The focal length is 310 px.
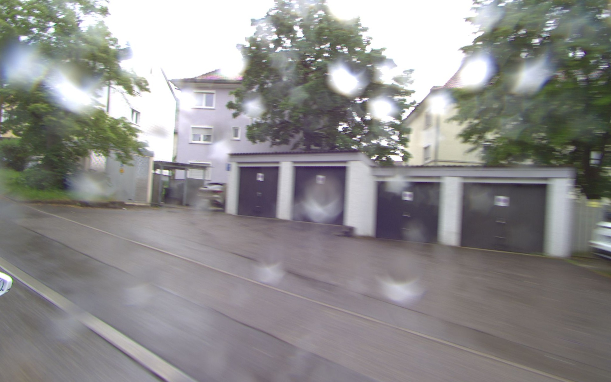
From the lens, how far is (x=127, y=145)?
12.5 m

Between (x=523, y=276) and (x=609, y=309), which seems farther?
(x=523, y=276)

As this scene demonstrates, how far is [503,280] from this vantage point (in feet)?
20.6

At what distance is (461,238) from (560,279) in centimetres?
413

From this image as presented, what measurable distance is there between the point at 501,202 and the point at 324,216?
5.96 meters

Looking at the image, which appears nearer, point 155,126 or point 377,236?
point 377,236

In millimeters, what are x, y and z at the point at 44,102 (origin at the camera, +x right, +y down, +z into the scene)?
(-8481, -2995, 10127)

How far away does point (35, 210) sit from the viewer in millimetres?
8892

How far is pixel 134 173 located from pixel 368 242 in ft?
41.2

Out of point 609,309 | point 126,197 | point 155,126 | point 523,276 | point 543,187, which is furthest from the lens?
point 155,126

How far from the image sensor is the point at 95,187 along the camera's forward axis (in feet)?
47.7

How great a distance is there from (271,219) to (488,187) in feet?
25.8

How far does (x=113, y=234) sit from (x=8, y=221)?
8.18ft

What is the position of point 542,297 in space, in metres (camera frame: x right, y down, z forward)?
(3.93, 1.57, 5.24)

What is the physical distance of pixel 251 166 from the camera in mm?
13786

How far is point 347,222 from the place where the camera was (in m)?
11.3

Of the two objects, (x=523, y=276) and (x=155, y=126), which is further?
(x=155, y=126)

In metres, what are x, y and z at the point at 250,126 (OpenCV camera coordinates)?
(-3.94, -4.92, 21.98)

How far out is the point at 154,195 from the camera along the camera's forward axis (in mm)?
18004

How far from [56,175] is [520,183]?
52.0 feet

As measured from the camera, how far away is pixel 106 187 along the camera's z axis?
14.9 metres

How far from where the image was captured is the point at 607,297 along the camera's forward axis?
5.58 m

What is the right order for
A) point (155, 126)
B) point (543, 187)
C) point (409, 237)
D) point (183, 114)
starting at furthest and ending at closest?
1. point (155, 126)
2. point (183, 114)
3. point (409, 237)
4. point (543, 187)
